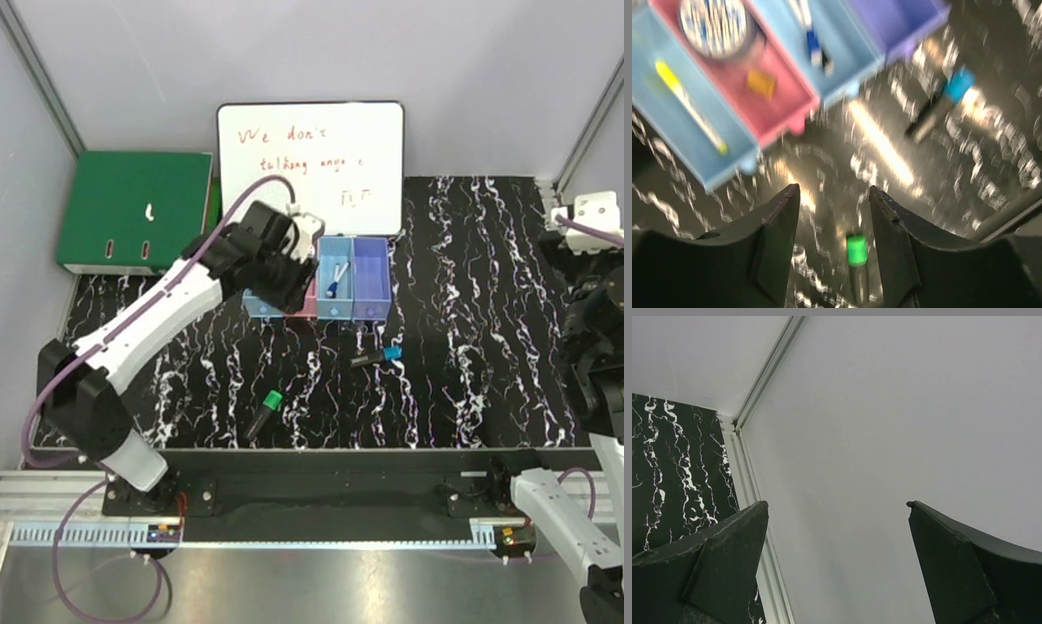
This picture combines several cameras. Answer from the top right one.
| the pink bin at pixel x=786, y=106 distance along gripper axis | 16.6 cm |
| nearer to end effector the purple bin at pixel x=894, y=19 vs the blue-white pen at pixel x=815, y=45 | the blue-white pen |
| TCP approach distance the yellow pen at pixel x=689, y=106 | 15.4 cm |
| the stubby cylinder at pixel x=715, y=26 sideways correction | 11.1 cm left |
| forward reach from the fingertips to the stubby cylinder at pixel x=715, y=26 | 15.4 cm |
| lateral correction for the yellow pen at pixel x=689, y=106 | left |
